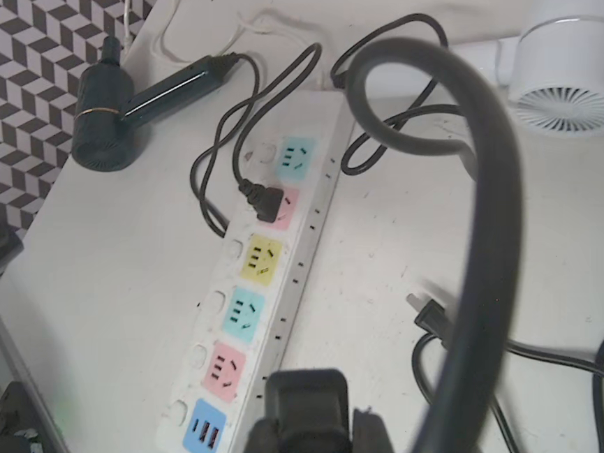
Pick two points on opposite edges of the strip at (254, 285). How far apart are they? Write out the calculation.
Physical size ≈ 7.5 cm
Endpoints: (215, 272), (299, 300)
Apparent size = √((299 - 215)² + (300 - 272)²) = 89 px
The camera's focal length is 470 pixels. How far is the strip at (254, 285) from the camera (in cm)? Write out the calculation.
Distance from the camera = focal length · physical size / apparent size = 470 · 7.5 / 89 = 39.6 cm
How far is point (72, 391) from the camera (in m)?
0.470
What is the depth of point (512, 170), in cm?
6.2
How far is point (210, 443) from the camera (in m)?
0.343
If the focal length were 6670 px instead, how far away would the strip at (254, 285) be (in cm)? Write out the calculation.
Distance from the camera = focal length · physical size / apparent size = 6670 · 7.5 / 89 = 562.1 cm
